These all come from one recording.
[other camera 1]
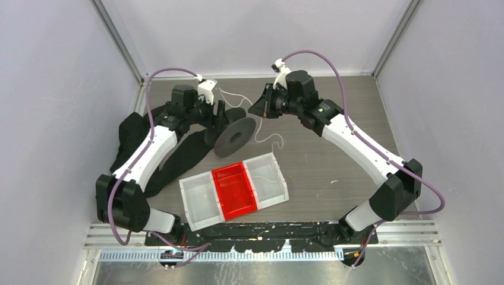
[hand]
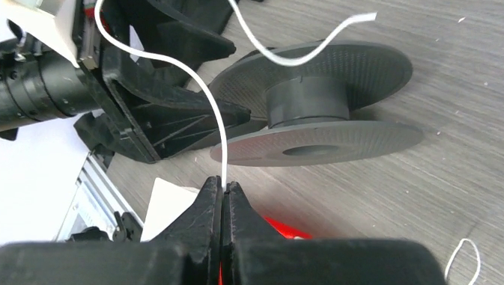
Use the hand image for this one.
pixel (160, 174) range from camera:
59.7 cm.
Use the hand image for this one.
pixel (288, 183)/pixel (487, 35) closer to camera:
Pixel (487, 35).
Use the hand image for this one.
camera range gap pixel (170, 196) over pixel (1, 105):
26.6 cm.
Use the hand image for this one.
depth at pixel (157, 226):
49.5 cm.
